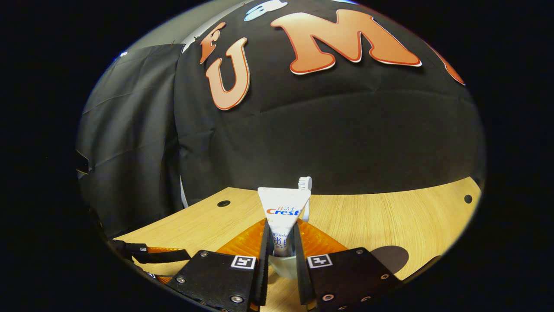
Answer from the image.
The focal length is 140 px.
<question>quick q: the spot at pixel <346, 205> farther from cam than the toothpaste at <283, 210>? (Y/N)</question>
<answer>Y</answer>
